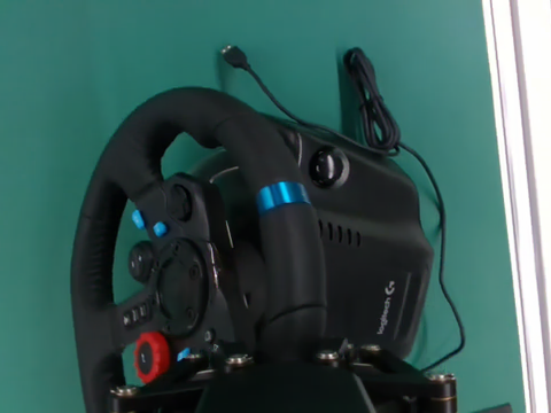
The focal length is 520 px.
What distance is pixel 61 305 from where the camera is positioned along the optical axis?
0.53 metres

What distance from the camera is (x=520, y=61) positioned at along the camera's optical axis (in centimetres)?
50.6

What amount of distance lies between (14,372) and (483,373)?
49.1 cm

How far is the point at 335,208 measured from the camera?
38.7 centimetres

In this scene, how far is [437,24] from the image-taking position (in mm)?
499

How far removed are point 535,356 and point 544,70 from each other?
0.968 ft

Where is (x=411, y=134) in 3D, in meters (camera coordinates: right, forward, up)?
(0.135, 0.512, 0.071)

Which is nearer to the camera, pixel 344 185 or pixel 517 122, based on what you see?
pixel 344 185

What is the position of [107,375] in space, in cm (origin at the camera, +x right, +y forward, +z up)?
(-12.5, 38.9, -12.6)

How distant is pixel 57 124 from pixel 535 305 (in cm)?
51.8

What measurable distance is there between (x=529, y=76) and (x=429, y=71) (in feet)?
0.33

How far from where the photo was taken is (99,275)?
1.338 feet

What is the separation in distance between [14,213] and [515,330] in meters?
0.53

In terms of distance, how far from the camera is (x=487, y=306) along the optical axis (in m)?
0.54

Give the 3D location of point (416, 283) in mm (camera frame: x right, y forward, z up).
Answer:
(122, 445, -67)

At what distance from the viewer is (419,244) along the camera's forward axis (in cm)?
44.7

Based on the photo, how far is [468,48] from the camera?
50.2 cm

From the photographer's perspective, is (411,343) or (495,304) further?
(495,304)

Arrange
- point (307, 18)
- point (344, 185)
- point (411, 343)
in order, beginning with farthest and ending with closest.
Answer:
point (307, 18) → point (411, 343) → point (344, 185)

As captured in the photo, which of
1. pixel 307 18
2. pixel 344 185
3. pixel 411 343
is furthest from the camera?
pixel 307 18

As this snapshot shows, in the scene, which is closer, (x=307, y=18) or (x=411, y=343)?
(x=411, y=343)

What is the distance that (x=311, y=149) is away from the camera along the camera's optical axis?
0.38 meters

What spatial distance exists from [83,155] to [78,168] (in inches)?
0.53
